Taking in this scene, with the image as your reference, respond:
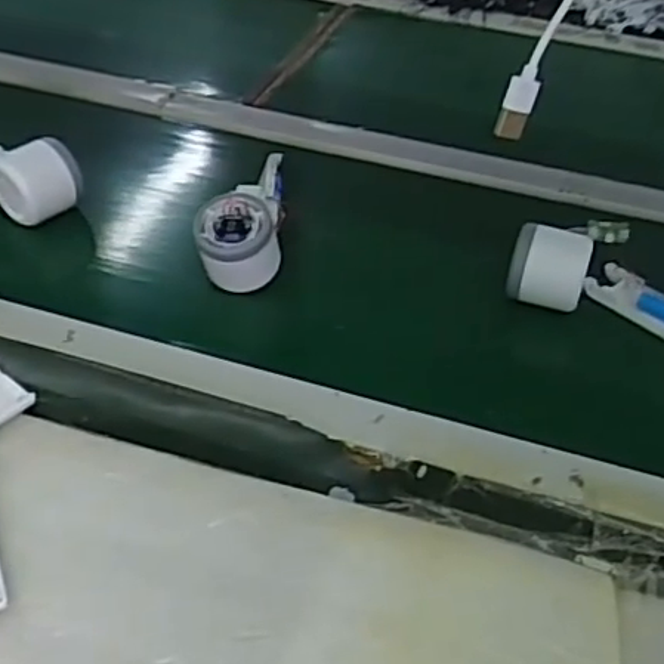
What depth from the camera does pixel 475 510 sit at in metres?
0.500

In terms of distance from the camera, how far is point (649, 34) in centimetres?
100.9

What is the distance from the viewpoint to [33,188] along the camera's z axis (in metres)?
0.689

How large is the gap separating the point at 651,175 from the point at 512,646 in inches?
31.59

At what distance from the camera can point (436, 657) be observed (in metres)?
0.418

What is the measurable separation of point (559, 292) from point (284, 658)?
1.103 feet

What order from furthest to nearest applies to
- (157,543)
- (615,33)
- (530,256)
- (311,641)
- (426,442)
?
(615,33)
(530,256)
(426,442)
(157,543)
(311,641)

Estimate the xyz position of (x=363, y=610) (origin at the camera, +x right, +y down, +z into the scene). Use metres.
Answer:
(0.016, 0.145, 0.432)

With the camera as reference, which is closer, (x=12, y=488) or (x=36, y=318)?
(x=12, y=488)

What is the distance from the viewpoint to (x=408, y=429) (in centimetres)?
54.6

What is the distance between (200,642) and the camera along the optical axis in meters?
0.426

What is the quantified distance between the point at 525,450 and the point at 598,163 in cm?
66.2

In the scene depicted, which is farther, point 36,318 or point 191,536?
point 36,318

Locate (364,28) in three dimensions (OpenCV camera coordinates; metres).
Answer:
(0.041, -0.376, 1.074)

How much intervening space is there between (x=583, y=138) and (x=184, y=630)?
85.2cm

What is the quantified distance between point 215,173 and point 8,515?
1.432ft

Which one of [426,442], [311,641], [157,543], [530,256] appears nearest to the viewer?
[311,641]

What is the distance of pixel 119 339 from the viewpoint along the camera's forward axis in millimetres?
604

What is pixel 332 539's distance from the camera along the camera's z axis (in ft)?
1.526

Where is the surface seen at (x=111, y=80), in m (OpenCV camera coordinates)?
(-0.225, -0.257, 0.894)

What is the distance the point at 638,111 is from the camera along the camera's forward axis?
104.3 cm

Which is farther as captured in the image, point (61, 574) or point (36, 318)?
point (36, 318)

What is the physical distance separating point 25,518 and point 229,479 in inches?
4.54
